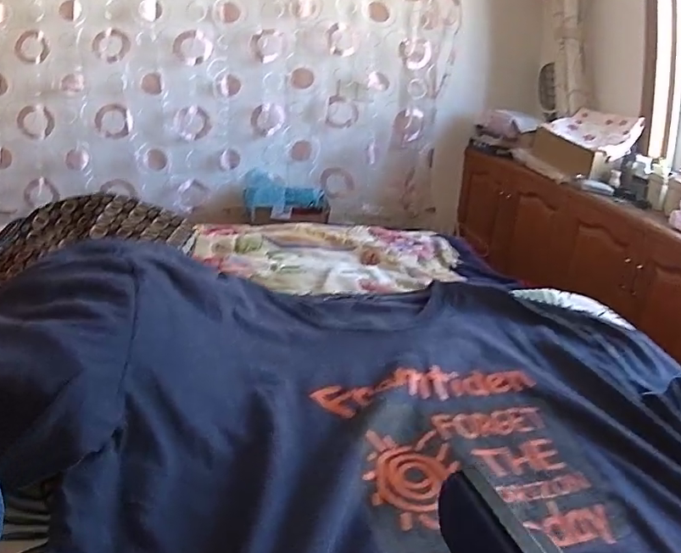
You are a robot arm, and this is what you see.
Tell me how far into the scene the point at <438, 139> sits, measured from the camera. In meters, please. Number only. 2.273
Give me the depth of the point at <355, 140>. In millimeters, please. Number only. 2156
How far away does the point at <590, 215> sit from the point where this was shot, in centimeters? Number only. 166.9
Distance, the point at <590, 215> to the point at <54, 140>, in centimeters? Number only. 197.7
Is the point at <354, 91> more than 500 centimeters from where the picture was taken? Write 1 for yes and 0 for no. 0
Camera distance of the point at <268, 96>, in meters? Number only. 1.997
